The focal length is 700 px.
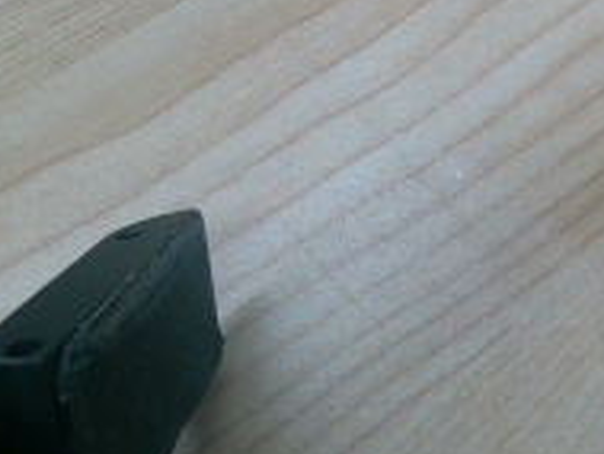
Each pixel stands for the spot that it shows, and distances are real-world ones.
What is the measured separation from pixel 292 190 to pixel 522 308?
1.66 inches

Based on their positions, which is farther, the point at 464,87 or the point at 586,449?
the point at 464,87

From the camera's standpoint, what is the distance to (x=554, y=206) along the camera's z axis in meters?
0.11

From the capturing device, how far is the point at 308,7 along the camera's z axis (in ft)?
0.44

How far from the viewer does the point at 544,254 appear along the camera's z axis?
104 mm

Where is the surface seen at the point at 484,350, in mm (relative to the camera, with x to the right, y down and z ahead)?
(27, 18, 99)

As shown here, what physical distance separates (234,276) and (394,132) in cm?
3.6

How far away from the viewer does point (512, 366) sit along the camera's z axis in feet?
0.32

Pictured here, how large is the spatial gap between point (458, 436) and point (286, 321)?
1.22 inches

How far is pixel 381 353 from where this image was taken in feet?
0.33

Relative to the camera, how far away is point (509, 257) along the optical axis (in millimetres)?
105

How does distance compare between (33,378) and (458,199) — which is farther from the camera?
(458,199)

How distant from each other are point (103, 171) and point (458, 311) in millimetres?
64

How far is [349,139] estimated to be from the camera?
0.393ft

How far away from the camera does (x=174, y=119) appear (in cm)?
12.8

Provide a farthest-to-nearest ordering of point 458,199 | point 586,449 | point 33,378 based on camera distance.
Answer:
point 458,199
point 586,449
point 33,378

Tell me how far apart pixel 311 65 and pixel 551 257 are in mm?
55

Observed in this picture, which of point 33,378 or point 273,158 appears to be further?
point 273,158

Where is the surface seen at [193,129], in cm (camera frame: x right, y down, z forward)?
(-1.8, -1.6, 12.6)

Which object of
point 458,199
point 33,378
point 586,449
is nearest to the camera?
point 33,378

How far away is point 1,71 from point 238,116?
0.147 ft

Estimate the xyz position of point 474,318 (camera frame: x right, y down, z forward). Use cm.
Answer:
(2.6, 1.4, 10.1)

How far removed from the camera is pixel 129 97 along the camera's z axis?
132 millimetres
